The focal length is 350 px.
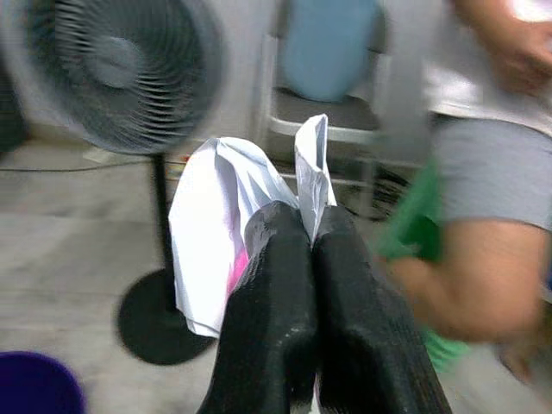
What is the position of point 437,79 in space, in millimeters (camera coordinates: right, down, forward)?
(303, -235, 658)

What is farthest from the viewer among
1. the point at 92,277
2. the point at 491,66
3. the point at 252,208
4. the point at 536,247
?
the point at 92,277

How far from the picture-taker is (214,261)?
4.86 inches

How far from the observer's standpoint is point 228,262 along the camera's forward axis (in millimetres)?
122

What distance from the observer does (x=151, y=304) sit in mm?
903

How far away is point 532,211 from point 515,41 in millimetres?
248

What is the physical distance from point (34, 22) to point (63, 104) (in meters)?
0.10

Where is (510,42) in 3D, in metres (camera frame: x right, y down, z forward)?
(0.345, -0.239, 0.518)

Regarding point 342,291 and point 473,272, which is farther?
point 473,272

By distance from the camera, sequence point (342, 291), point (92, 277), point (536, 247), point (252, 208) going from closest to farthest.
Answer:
point (342, 291) → point (252, 208) → point (536, 247) → point (92, 277)

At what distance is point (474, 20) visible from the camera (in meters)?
0.57

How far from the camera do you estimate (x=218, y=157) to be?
4.97 inches

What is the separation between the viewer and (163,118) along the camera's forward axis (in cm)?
46.8

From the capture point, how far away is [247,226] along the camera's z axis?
4.36 inches

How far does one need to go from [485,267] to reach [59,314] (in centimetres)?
93.1

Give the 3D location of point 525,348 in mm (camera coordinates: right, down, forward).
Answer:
(562, 324, 794)

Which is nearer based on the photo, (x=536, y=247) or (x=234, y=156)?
(x=234, y=156)

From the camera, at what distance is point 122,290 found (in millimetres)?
938

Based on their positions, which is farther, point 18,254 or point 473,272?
point 18,254

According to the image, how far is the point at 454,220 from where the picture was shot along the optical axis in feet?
1.84

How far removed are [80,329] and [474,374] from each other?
969 mm

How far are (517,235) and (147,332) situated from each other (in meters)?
0.79

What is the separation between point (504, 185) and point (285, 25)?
890 millimetres
